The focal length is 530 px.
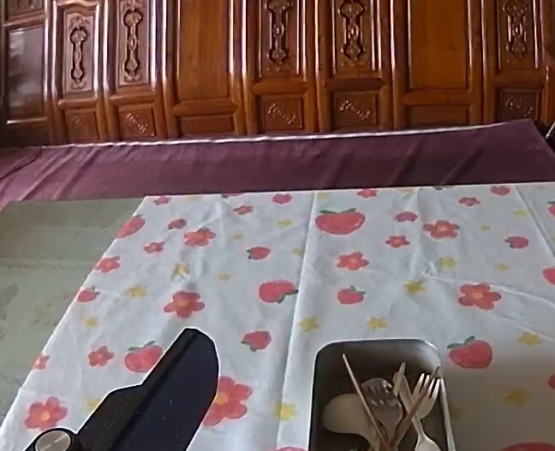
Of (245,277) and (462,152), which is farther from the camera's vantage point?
(462,152)

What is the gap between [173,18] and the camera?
1537mm

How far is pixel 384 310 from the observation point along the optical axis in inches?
25.00

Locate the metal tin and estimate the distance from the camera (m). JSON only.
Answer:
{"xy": [384, 444], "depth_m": 0.436}

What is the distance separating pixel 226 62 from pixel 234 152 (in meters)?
0.30

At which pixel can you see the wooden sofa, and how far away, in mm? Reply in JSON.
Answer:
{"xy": [295, 46], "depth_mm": 1487}

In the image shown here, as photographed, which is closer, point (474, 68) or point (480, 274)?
point (480, 274)

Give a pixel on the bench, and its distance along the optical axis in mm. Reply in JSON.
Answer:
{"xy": [431, 158], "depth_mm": 1260}

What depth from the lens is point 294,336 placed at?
619 millimetres

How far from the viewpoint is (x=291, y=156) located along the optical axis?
1.38 m

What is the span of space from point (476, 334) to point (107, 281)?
0.53 meters

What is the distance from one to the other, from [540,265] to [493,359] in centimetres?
20.4

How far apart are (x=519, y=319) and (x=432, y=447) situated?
0.755 feet

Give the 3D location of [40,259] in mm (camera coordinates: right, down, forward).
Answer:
(-415, 64, 846)

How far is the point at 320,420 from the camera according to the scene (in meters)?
0.48

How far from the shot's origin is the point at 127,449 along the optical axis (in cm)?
8.5

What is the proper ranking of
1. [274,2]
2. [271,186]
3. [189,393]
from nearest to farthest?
[189,393]
[271,186]
[274,2]

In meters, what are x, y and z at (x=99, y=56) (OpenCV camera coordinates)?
(-0.616, -0.527, 1.621)

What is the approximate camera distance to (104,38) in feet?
5.26

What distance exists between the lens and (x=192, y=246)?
82.9cm
